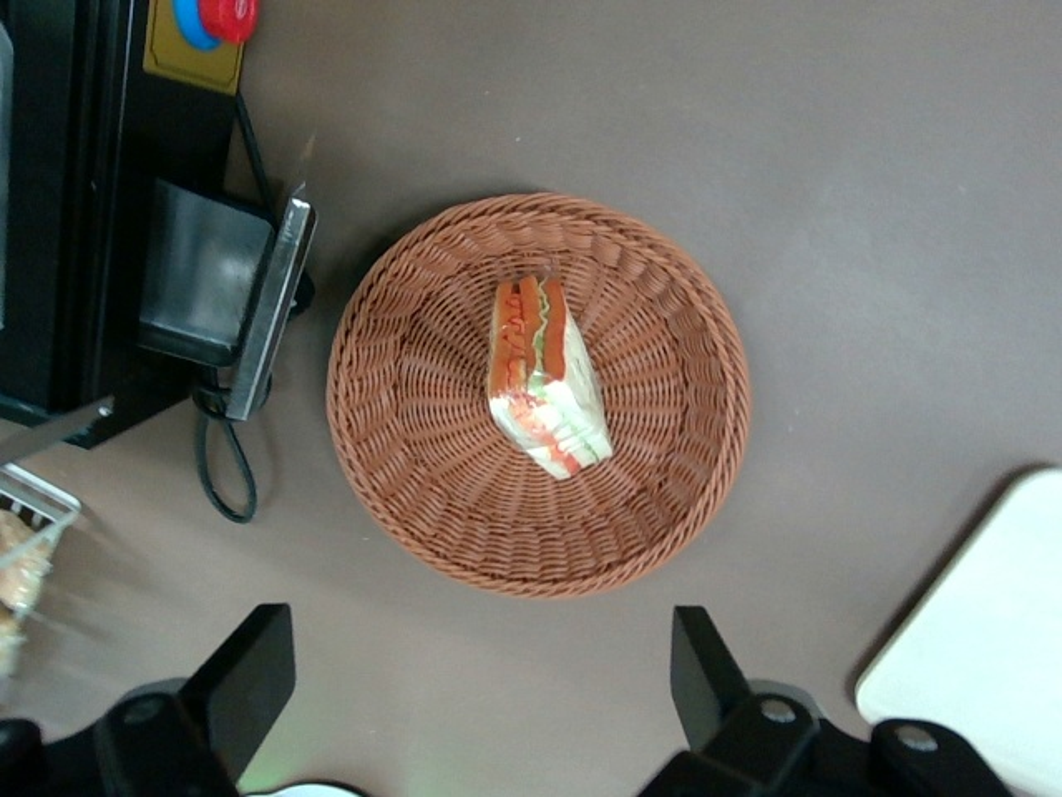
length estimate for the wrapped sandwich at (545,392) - 14.4 centimetres.
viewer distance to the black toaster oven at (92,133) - 33.4 centimetres.
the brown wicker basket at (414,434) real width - 29.0 centimetres.
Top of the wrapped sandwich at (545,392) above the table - 13.5 centimetres.
